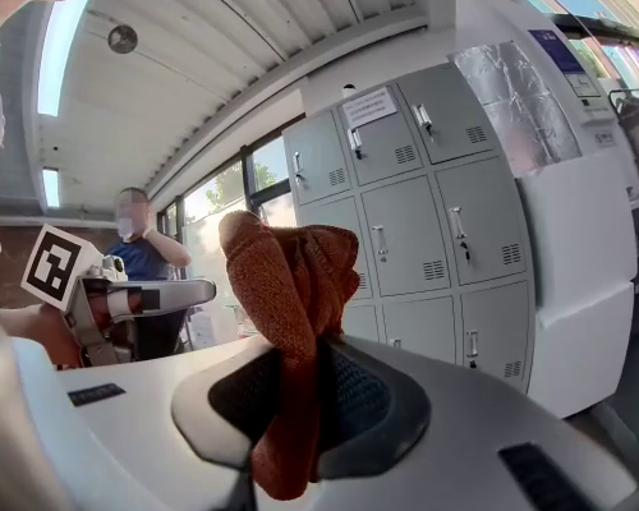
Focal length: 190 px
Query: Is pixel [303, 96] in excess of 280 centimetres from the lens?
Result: No
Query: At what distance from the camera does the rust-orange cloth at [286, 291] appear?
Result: 9.3 centimetres
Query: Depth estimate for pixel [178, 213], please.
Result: 279.5 centimetres
